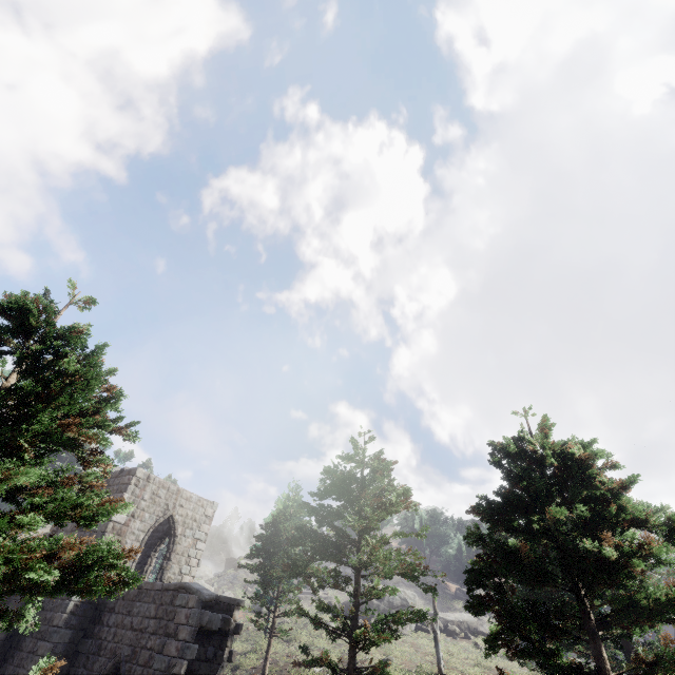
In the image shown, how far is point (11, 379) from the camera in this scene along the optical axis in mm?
6047

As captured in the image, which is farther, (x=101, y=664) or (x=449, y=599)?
(x=449, y=599)

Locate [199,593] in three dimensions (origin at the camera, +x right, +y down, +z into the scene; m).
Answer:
(-5.05, 9.38, 12.38)

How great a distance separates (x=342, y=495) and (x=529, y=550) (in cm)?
961

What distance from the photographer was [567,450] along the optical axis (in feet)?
31.7

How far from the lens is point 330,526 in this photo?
1469cm

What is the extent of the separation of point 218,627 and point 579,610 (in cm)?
1250

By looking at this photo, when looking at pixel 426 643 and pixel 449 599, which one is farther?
pixel 449 599

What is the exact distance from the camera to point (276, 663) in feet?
66.4

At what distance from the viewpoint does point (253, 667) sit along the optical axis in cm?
1986

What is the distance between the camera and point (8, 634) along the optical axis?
44.9ft

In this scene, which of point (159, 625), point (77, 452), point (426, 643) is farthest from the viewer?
point (426, 643)

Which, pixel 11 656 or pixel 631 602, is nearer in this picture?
pixel 631 602

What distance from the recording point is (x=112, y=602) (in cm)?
1401

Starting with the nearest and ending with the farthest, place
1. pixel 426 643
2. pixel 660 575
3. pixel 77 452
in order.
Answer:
pixel 77 452, pixel 660 575, pixel 426 643

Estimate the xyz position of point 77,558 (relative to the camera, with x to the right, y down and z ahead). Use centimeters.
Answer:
(-422, 358, 547)

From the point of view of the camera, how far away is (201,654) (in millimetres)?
14141

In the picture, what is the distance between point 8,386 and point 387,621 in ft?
45.5

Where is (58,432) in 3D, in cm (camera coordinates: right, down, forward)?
(-454, 155, 549)

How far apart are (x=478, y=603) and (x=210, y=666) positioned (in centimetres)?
1215

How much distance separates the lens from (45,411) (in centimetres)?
529

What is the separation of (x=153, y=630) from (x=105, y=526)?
5.28 meters

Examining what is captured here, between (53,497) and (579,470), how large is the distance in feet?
35.7
